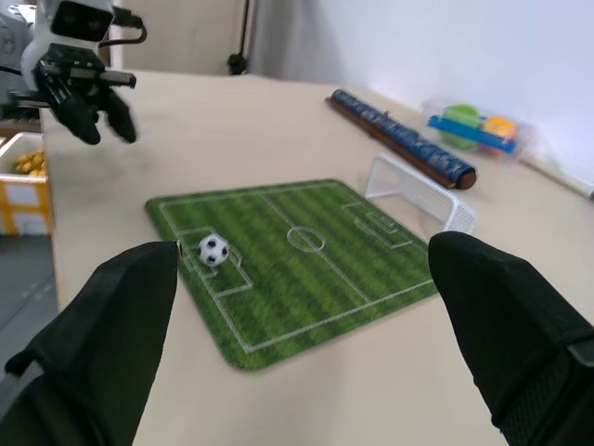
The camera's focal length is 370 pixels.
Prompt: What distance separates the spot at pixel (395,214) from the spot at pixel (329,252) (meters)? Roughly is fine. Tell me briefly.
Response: Going straight from the spot at pixel (395,214) to the spot at pixel (329,252) covers 0.13 m.

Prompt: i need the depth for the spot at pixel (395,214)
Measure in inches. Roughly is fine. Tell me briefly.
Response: The spot at pixel (395,214) sits 16 in from the camera.

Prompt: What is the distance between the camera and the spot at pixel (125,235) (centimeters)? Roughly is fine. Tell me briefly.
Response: From where the picture was taken, the spot at pixel (125,235) is about 30 cm away.

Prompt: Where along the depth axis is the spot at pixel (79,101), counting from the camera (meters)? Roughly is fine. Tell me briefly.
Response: In this image, the depth of the spot at pixel (79,101) is roughly 0.33 m.

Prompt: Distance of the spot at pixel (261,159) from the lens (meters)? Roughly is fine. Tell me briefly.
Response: Along the camera's viewing axis, the spot at pixel (261,159) is 0.48 m out.

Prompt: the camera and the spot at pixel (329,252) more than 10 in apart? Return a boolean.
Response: True

